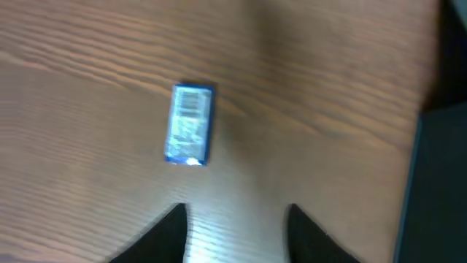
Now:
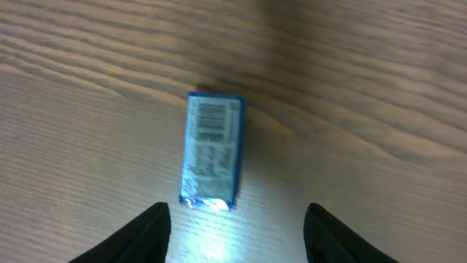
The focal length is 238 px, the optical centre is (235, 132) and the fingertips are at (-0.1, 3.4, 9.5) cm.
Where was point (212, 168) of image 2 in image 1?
[190, 136]
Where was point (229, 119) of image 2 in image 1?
[203, 103]
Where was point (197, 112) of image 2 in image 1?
[181, 98]
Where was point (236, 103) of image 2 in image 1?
[208, 92]
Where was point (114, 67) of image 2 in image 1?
[121, 68]
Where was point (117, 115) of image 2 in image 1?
[122, 102]
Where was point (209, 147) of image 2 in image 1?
[188, 122]
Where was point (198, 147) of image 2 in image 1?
[181, 121]
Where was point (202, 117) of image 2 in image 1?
[184, 101]
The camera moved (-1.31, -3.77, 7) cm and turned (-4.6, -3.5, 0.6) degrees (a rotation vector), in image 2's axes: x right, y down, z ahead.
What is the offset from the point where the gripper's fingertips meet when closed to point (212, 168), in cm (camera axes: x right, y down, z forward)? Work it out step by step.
Match in image 1: (190, 136)
Lens distortion: small
With the camera's turn undone = (190, 136) rotated by (4.6, 3.5, -0.6) degrees = (205, 117)
Disparity in y = 117 - 168 = -51 px
Pixels from centre = 117 - 132 = -15 px
Depth = (focal length * move down - pixels from centre * move ahead) / disparity = (238 * (-3.77) - (-15) * 7) / (-51) = (-897.26 - (-105)) / (-51) = -792.26 / (-51) = 15.5 cm
Right of the camera = (x - centre x) * depth / focal length = (212 - 235) * 15.5 / 238 = -1.5 cm
Down from the camera = (y - centre y) * depth / focal length = (168 - 132) * 15.5 / 238 = 2.3 cm
Offset = (right, down, depth) - fingertips = (-1.5, 2.3, 15.5) - (-0.1, 3.4, 9.5) = (-1.4, -1.1, 6.0) cm
Is that point where the fingertips would close? no
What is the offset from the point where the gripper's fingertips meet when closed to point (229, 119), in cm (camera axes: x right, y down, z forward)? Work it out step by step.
Match in image 1: (203, 103)
Lens distortion: small
With the camera's turn undone = (203, 103) rotated by (4.6, 3.5, -0.6) degrees = (217, 84)
Disparity in y = 84 - 119 = -35 px
Pixels from centre = 84 - 132 = -48 px
Depth = (focal length * move down - pixels from centre * move ahead) / disparity = (238 * (-3.77) - (-48) * 7) / (-35) = (-897.26 - (-336)) / (-35) = -561.26 / (-35) = 16.0 cm
Right of the camera = (x - centre x) * depth / focal length = (229 - 235) * 16.0 / 238 = -0.4 cm
Down from the camera = (y - centre y) * depth / focal length = (119 - 132) * 16.0 / 238 = -0.9 cm
Offset = (right, down, depth) - fingertips = (-0.4, -0.9, 16.0) - (-0.1, 3.4, 9.5) = (-0.3, -4.3, 6.5) cm
Is that point where the fingertips would close? no
